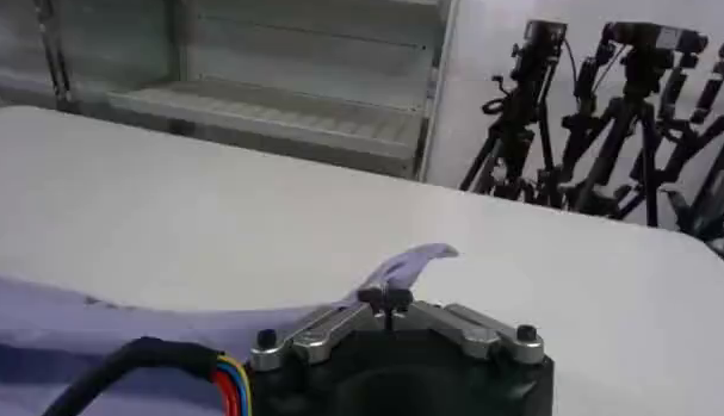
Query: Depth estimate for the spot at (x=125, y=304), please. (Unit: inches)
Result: About 12.8 inches.
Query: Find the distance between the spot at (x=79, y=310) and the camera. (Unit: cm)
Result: Approximately 30.4 centimeters.
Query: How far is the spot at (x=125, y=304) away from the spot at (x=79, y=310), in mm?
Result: About 31 millimeters, straight-line.
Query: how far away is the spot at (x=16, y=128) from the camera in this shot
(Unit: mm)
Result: 661 millimeters or so.
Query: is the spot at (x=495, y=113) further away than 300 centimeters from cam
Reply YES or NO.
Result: NO.
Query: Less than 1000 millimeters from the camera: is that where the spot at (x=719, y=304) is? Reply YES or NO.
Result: YES.
